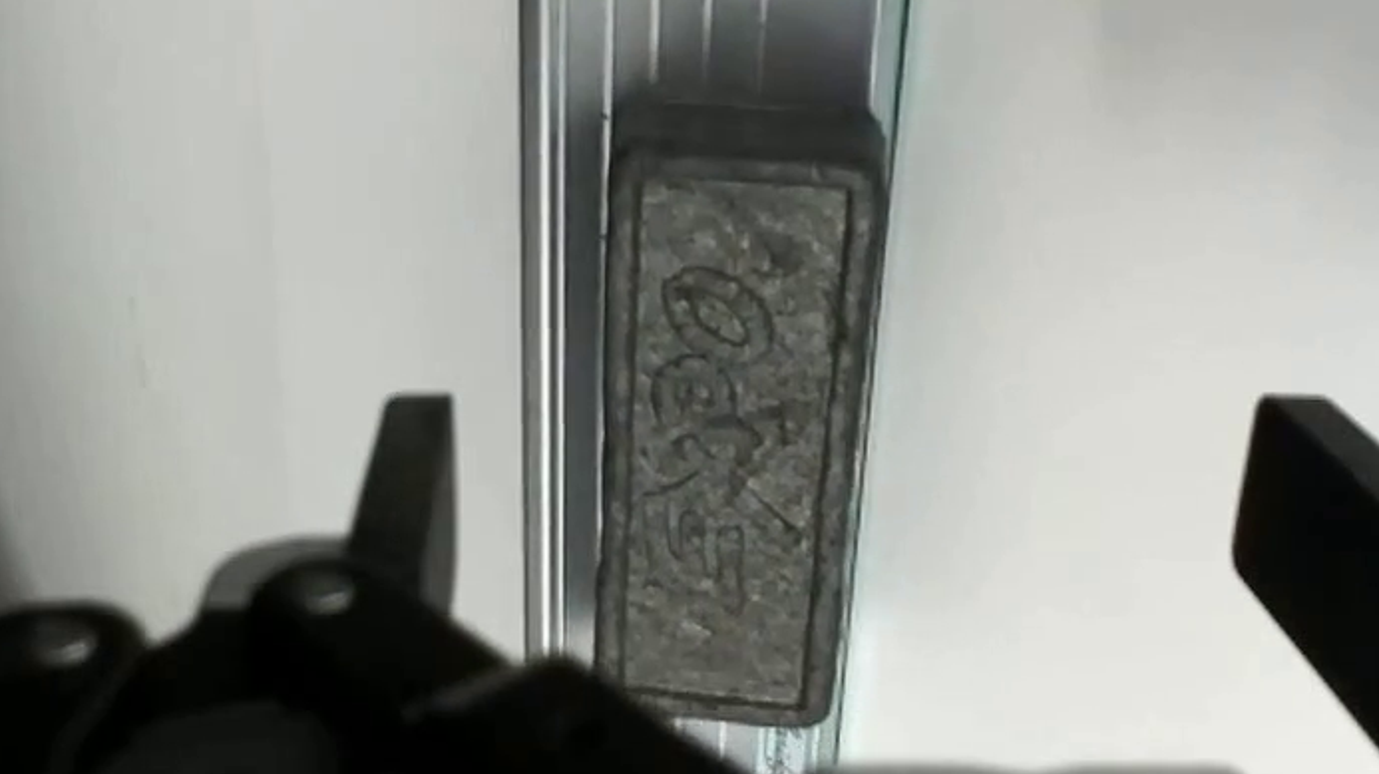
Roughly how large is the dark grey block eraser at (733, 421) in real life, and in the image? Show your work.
Real size ≈ 12.2 cm
Edges: (717, 716), (751, 108)
Size in pixels = √((751 - 717)² + (716 - 108)²) = 609 px
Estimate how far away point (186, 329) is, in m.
0.631
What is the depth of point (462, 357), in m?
0.443
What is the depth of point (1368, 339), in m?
0.233
